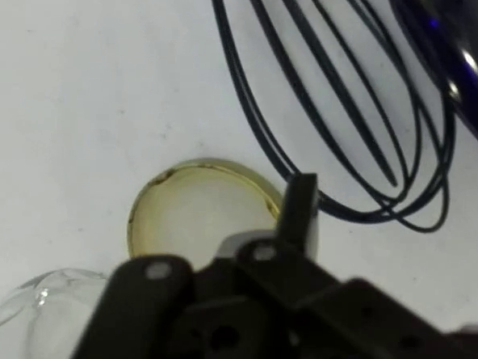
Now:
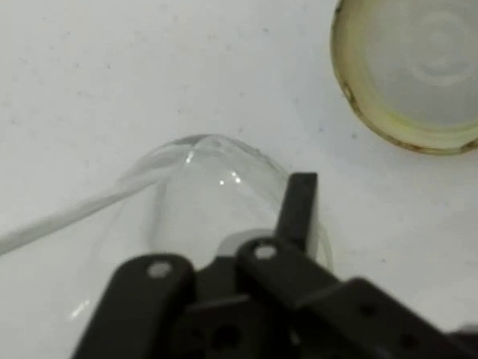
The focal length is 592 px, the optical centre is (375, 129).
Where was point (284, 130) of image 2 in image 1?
hidden
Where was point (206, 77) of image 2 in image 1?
[33, 265]
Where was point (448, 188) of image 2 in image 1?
hidden
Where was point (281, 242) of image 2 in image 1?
on the gripper
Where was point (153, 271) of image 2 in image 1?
on the gripper
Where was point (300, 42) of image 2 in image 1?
[108, 238]
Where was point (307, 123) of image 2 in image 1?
hidden
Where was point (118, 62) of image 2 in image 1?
out of view
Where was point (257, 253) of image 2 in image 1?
on the gripper
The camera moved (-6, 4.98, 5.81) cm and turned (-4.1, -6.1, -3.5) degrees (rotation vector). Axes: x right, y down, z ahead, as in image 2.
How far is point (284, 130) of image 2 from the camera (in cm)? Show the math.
In image 1: hidden, so can't triangulate
Depth by eye ≈ 20.9 cm
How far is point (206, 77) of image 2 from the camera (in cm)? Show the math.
In image 1: (33, 265)
Lens distortion: small
Corrected for the turn = (33, 265) rotated by (4.1, 6.1, 3.5) degrees = (110, 197)
Disparity in y = 197 - 77 = 120 px
Pixels from centre = 197 - 129 = 68 px
Depth = (focal length · move down - pixels from centre · move ahead) / disparity = (592 · 4.98 - 68 · 5.81) / 120 = (2948.16 - 395.08) / 120 = 2553.08 / 120 = 21.3 cm
